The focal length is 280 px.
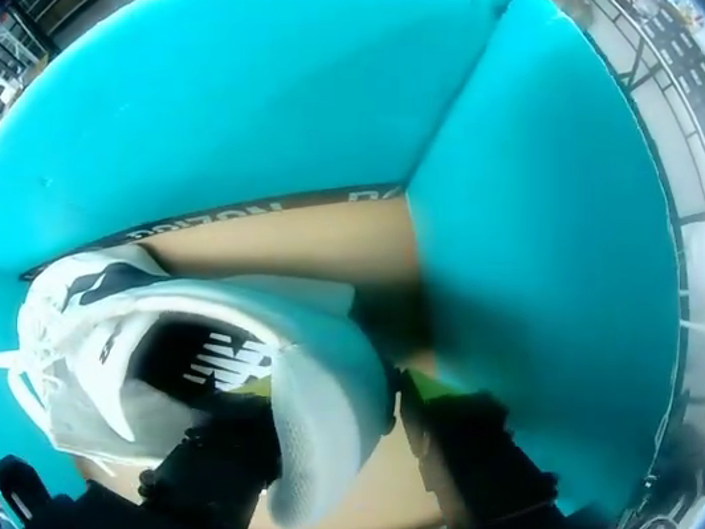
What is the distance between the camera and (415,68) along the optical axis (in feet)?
0.22

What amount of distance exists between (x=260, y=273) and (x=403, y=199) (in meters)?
0.10

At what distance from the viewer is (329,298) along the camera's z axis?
6.09 inches

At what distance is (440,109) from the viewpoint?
8.9 cm

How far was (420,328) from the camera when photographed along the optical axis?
0.551 ft

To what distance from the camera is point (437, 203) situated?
0.412 ft

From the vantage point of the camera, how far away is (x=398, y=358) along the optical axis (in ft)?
0.54

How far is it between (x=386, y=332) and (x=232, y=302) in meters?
0.11

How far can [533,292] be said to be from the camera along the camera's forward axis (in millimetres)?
68

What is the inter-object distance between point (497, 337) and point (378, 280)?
0.09 m

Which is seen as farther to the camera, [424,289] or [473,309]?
[424,289]

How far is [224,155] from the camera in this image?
9.6 centimetres

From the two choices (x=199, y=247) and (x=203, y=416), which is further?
(x=199, y=247)

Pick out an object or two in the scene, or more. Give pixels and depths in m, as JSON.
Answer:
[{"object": "shoe", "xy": [203, 345], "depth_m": 0.119}]

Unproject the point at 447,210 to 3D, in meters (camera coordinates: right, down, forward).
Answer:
(0.042, -0.024, 0.117)

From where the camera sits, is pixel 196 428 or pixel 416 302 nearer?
pixel 196 428

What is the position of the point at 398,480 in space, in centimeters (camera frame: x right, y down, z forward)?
(3.3, 15.7, 15.8)

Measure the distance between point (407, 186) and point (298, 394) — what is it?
135 millimetres
